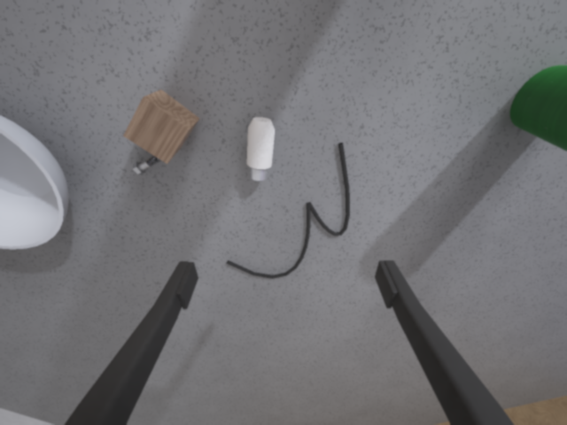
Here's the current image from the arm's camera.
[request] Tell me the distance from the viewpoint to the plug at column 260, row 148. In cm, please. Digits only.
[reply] 19.2
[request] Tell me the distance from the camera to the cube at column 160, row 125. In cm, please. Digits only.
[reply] 16.8
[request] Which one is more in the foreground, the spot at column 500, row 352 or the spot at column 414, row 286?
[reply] spot at column 414, row 286
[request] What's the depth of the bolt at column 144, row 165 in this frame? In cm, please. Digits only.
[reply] 20.9
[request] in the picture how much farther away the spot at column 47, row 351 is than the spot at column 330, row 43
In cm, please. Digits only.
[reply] 19.5
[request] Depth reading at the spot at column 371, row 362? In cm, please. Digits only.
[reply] 43.3
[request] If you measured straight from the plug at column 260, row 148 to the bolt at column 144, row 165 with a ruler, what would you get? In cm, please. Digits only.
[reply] 10.0
